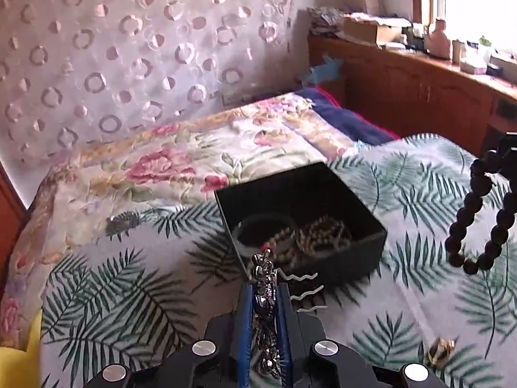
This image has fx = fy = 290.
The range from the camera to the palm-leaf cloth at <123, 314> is 265 millimeters.
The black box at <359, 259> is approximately 133 millimeters in width.
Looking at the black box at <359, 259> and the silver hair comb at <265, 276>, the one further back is the black box.
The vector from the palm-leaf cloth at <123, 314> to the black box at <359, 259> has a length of 239 millimeters.
